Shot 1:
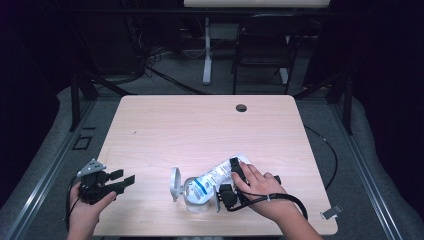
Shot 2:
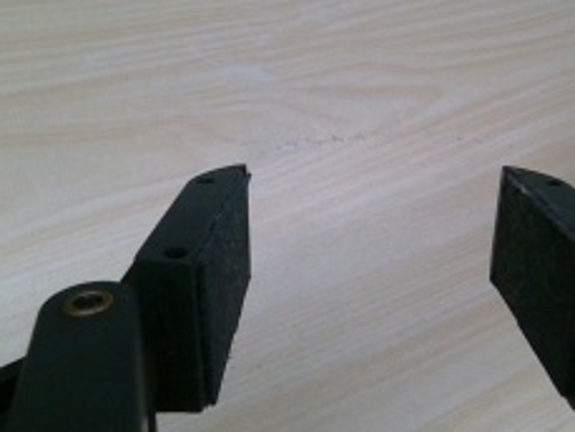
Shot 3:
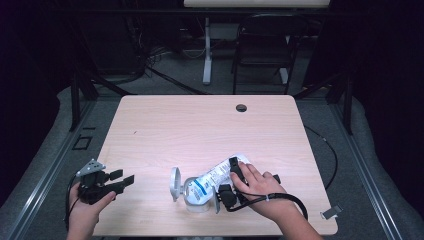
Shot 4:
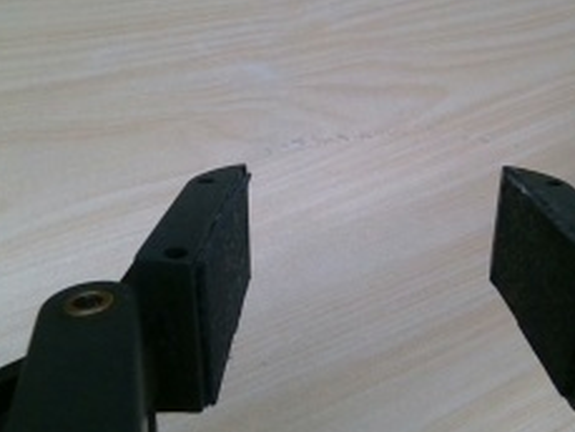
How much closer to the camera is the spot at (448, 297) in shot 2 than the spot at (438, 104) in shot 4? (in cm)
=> 5.2cm
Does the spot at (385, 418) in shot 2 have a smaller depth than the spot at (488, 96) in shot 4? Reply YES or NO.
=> YES
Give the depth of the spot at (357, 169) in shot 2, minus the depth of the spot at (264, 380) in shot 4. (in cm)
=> 5.1cm
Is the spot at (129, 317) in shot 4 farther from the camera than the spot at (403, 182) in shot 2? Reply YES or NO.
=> NO
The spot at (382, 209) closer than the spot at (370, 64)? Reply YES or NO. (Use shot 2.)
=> YES
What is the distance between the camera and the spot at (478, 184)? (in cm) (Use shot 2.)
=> 24.0cm
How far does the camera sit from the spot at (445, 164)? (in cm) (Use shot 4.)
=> 24.2cm
